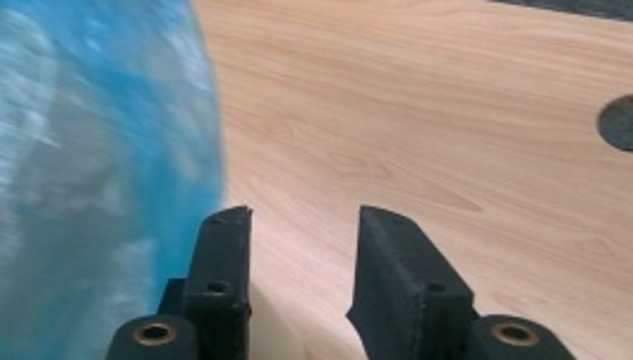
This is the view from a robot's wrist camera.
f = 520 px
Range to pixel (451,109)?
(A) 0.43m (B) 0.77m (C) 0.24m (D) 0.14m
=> A
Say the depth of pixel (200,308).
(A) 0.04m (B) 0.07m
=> B
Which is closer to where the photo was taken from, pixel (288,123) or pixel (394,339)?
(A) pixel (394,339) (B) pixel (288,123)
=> A
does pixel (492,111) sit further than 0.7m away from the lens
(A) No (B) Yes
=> A
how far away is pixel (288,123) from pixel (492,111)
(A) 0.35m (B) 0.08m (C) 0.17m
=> C
